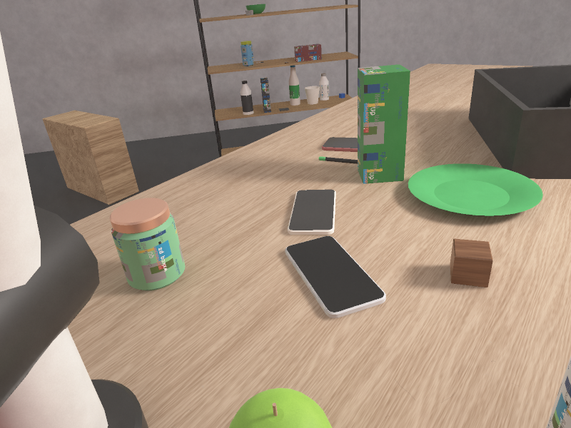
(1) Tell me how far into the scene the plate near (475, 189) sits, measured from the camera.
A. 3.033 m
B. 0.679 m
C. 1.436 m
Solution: B. 0.679 m
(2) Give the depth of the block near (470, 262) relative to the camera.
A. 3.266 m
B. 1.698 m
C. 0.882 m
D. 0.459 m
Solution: D. 0.459 m
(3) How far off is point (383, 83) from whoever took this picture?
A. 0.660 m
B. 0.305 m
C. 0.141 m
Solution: A. 0.660 m
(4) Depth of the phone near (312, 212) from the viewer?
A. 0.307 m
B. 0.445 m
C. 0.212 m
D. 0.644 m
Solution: D. 0.644 m
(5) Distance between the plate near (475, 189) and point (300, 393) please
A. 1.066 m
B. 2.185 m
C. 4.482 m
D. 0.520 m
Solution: D. 0.520 m
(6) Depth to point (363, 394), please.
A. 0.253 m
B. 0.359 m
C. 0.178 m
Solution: B. 0.359 m
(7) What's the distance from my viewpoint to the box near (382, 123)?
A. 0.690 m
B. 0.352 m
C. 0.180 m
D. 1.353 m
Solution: A. 0.690 m
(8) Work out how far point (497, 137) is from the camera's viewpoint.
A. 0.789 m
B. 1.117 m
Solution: A. 0.789 m
